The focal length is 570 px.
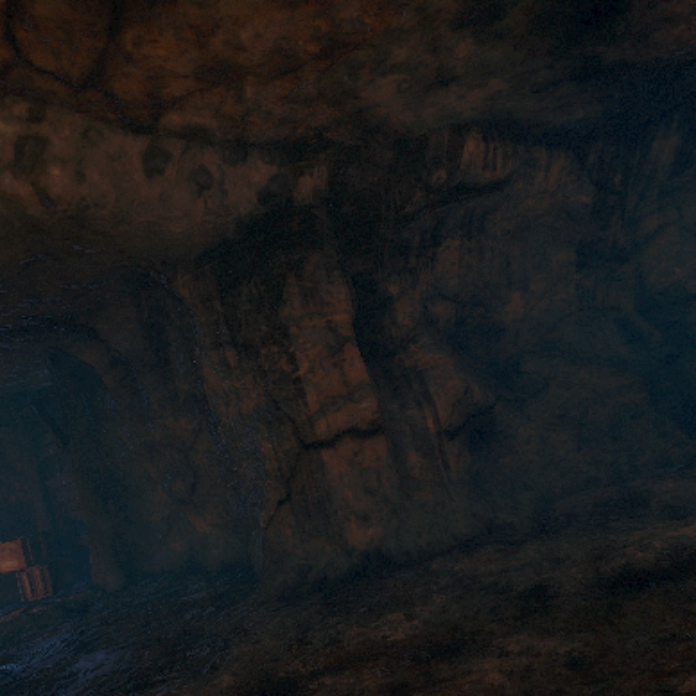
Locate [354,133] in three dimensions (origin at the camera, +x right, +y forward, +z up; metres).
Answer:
(0.07, 7.11, 2.54)

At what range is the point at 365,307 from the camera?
28.5 feet

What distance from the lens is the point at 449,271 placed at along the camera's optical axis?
9.15 meters

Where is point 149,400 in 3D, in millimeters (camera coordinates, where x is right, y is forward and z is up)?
(-3204, 9192, -889)

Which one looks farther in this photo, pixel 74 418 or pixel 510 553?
pixel 74 418

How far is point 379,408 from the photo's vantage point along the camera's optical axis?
294 inches

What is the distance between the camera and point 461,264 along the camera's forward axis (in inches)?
362

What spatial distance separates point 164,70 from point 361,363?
365 centimetres

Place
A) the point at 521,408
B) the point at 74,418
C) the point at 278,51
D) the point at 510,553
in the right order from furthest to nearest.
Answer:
the point at 74,418
the point at 521,408
the point at 510,553
the point at 278,51

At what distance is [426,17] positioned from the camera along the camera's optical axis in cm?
551

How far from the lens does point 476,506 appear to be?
7398 mm

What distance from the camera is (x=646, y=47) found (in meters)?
6.42

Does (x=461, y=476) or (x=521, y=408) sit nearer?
(x=461, y=476)

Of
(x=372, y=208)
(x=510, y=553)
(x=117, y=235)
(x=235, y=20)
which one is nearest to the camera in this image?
(x=235, y=20)

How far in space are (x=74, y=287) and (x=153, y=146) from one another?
2.63 metres

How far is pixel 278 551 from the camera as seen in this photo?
6.72 meters

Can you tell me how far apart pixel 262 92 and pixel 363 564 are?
17.1 feet

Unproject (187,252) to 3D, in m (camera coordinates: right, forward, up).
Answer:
(-1.99, 7.18, 1.15)

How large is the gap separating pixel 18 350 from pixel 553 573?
918 centimetres

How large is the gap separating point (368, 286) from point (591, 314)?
15.1 ft

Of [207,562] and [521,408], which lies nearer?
[521,408]

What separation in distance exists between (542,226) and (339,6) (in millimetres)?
5972

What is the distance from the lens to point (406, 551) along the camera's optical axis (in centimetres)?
662
